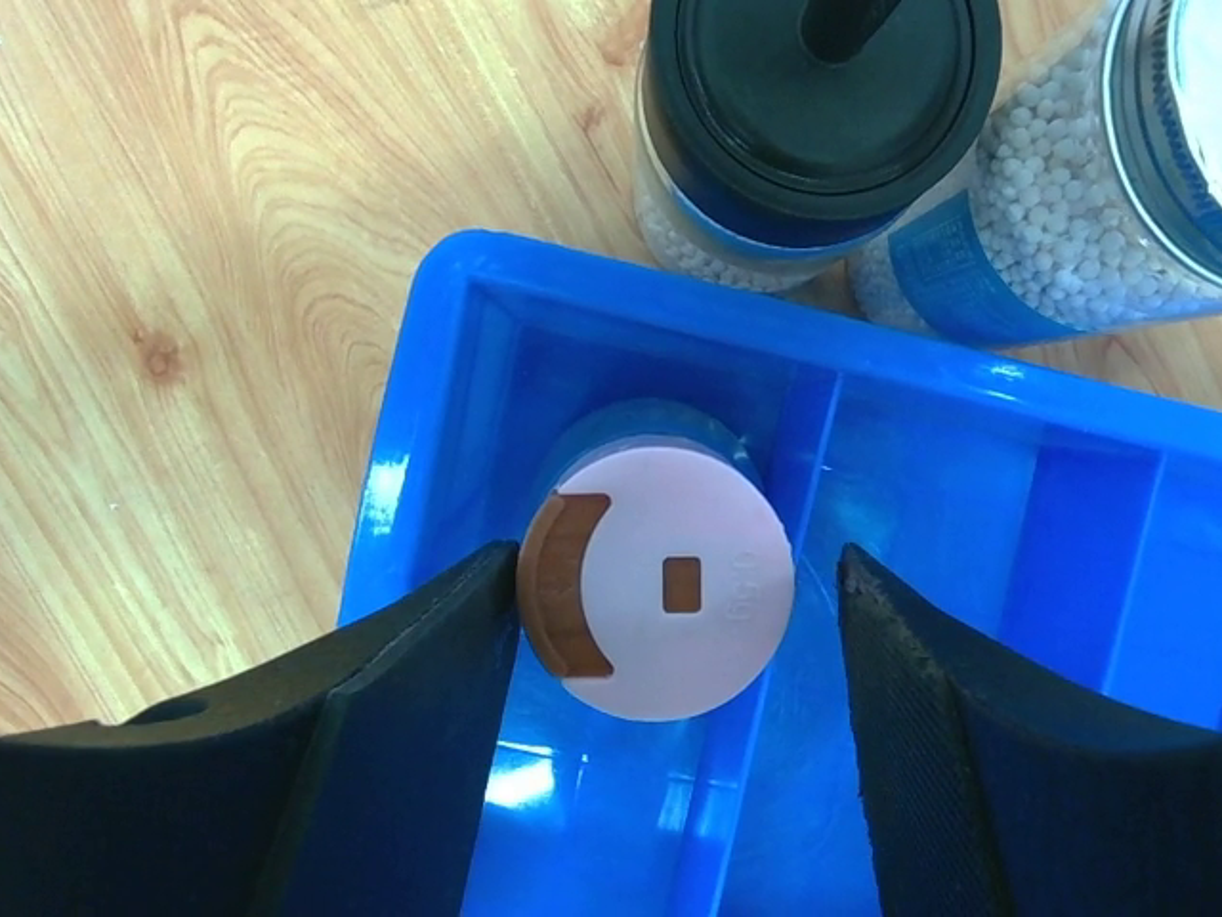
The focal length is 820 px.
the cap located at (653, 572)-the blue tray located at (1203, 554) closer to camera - the cap
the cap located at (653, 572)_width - 45 millimeters
